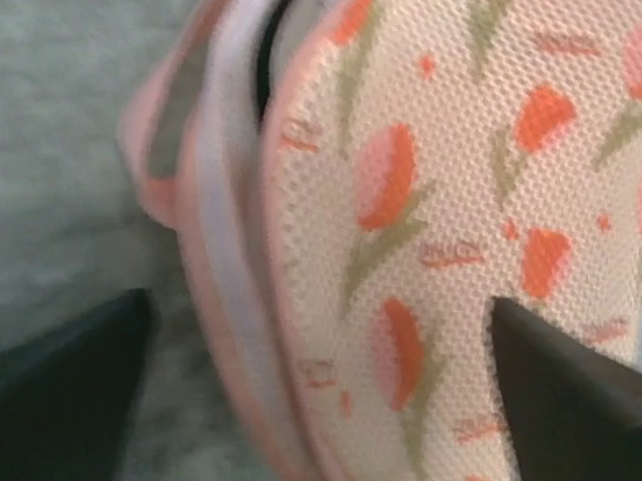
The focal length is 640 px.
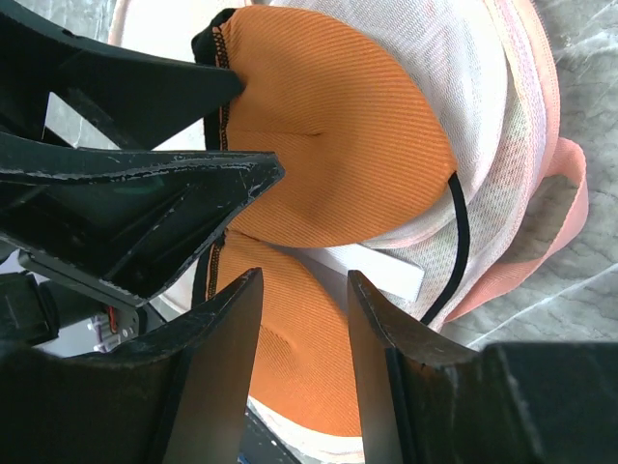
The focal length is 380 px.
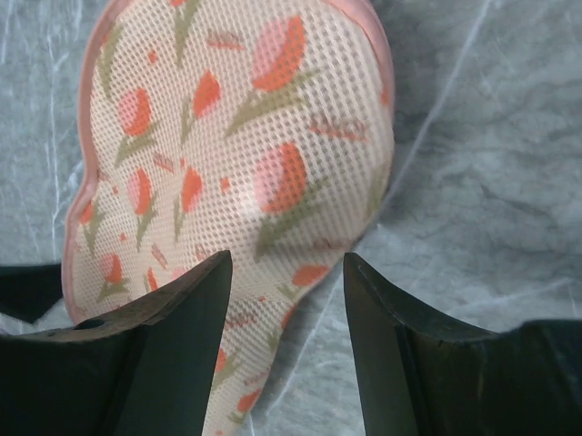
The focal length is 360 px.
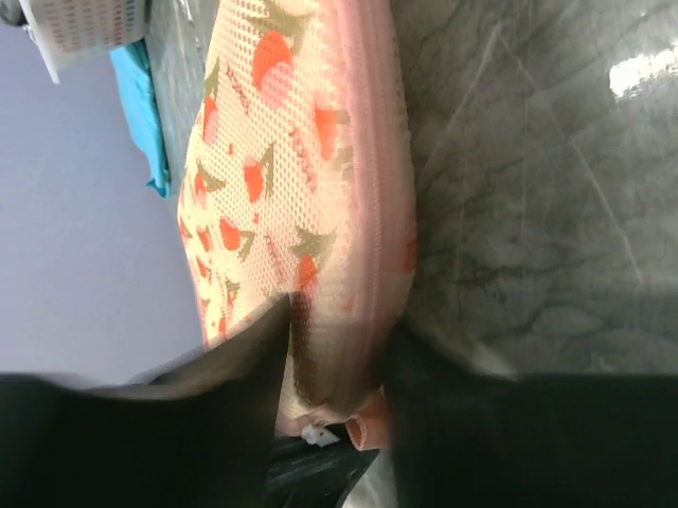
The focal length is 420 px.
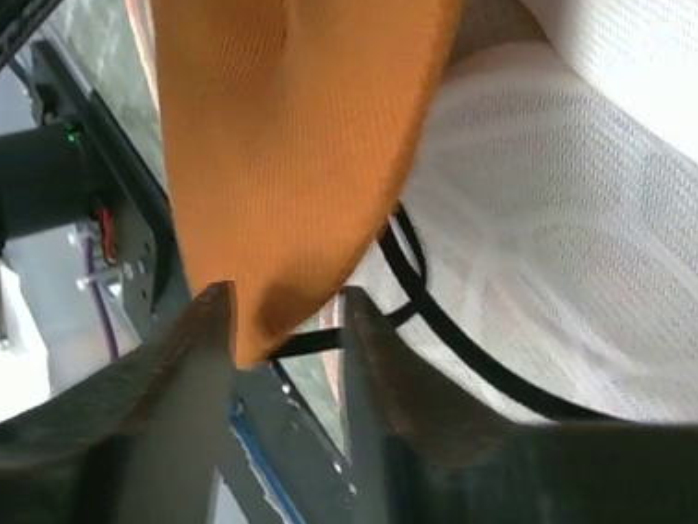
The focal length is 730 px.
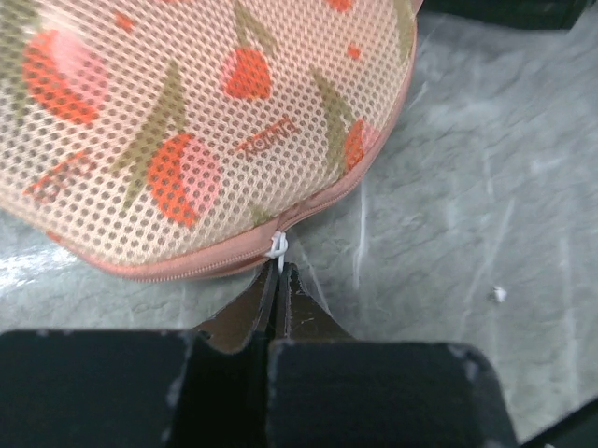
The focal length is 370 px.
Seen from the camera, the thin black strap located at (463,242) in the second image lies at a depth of 0.163 m.
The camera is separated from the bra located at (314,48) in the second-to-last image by 0.145 m.
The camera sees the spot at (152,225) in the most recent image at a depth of 0.111 m.
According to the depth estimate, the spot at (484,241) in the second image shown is 0.168 m from the camera.
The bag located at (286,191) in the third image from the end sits 0.140 m from the camera.
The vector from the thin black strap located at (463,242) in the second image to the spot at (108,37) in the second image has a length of 0.376 m.
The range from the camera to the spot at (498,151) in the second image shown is 0.151 m.
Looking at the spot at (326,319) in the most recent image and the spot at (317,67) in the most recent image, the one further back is the spot at (317,67) in the most recent image.
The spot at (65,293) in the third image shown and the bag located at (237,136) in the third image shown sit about 0.220 m from each other.
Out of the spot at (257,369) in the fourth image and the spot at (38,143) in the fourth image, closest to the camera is the spot at (257,369) in the fourth image.
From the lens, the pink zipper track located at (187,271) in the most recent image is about 0.118 m away.
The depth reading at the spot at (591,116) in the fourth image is 0.088 m.
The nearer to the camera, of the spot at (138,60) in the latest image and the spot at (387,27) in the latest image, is the spot at (138,60) in the latest image.
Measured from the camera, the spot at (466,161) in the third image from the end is 0.121 m away.
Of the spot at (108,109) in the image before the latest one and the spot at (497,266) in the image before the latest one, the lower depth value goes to the spot at (497,266) in the image before the latest one.
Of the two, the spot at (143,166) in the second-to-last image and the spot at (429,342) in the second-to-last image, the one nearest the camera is the spot at (429,342) in the second-to-last image.
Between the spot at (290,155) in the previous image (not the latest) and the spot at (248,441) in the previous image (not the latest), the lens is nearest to the spot at (290,155) in the previous image (not the latest).
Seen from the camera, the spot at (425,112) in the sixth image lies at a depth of 0.198 m.
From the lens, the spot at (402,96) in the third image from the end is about 0.115 m away.
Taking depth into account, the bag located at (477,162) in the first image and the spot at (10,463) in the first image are 0.139 m apart.
